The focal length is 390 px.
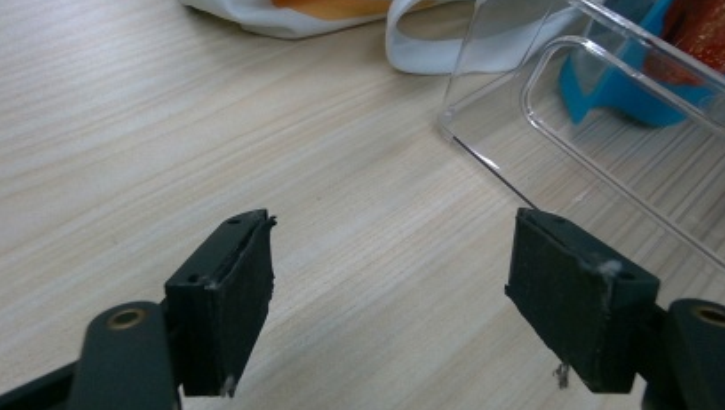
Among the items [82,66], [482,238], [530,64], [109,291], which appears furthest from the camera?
[530,64]

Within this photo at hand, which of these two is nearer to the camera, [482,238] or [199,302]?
[199,302]

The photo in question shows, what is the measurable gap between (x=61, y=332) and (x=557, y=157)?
0.20m

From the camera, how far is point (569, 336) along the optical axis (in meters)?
0.07

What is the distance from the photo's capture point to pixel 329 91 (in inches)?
7.49

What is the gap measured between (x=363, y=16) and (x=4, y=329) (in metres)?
0.20

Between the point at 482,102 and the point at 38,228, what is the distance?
0.20m

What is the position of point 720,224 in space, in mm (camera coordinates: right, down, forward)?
(156, 8, 167)

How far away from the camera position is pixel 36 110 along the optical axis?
0.17 m

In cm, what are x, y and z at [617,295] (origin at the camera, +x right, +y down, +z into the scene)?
(4.3, 1.5, 6.4)

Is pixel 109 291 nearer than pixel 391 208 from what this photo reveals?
Yes

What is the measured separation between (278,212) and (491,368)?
3.70 inches

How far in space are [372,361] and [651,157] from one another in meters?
0.17

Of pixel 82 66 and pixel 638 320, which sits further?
pixel 82 66

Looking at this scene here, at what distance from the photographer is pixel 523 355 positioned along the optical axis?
129mm

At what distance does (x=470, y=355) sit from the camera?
0.13 m

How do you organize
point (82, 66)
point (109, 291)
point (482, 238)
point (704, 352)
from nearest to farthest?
point (704, 352) < point (109, 291) < point (482, 238) < point (82, 66)

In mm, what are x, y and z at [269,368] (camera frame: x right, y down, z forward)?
(-29, 51, 120)

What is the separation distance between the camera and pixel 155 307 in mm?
65

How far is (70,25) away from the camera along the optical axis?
0.20 meters

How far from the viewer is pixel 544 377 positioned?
0.413ft

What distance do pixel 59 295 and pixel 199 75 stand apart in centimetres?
11.4

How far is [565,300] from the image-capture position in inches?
2.97
